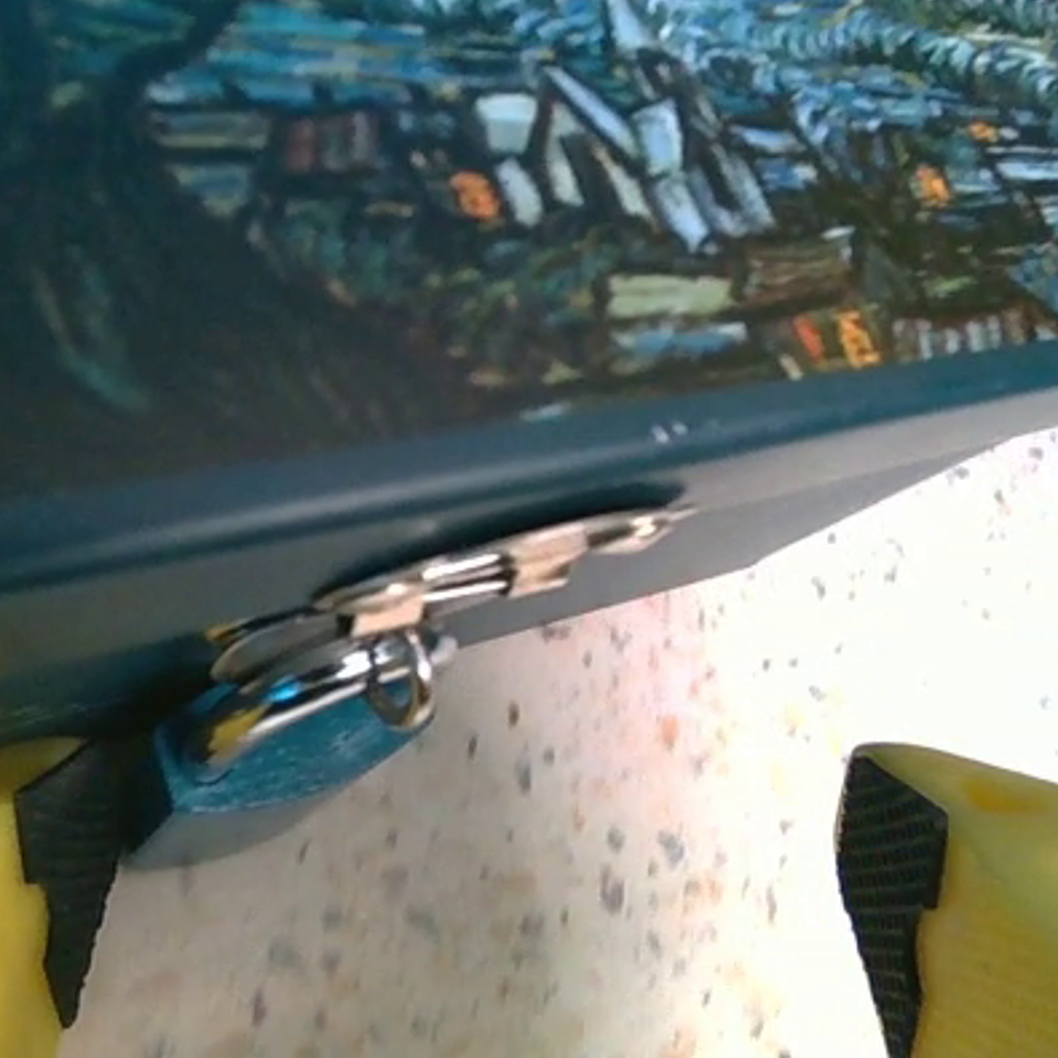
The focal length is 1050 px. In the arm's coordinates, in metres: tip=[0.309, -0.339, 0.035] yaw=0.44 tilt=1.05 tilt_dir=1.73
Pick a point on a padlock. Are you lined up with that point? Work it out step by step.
Padlock: at (282, 743)
Where the gripper would land if it went straight down: (380, 827)
Gap right in the picture: about -0.019 m
Gap up in the picture: about 0.002 m
Picture right, in the arm's axes = (cos(yaw), sin(yaw)) = (cos(0.44), sin(0.44)) = (0.905, 0.426)
Picture up, in the arm's axes = (-sin(yaw), cos(yaw)) = (-0.426, 0.905)
Move = gap right * picture right + gap up * picture up = -0.019 * (0.905, 0.426) + 0.002 * (-0.426, 0.905) = (-0.018, -0.006) m
Target = tip + move = (0.309, -0.339) + (-0.018, -0.006) = (0.291, -0.345) m
Distance to move = sqrt((-0.018)^2 + (-0.006)^2) = 0.019 m
Lined up (within 0.02 m)? 0.019 < 0.02, so yes
